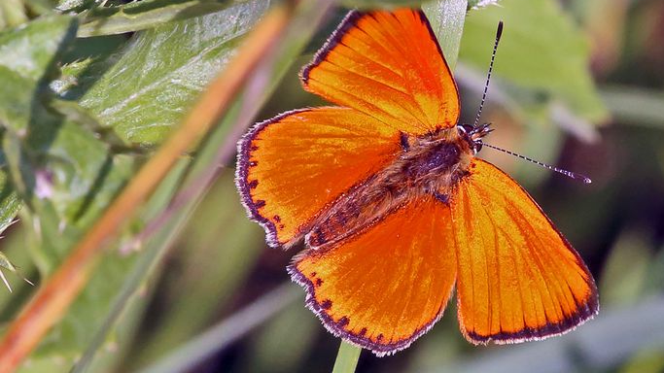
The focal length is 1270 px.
the orange butterfly distance from lens: 11.0 cm
the orange butterfly longest visible dimension: 2.9 cm
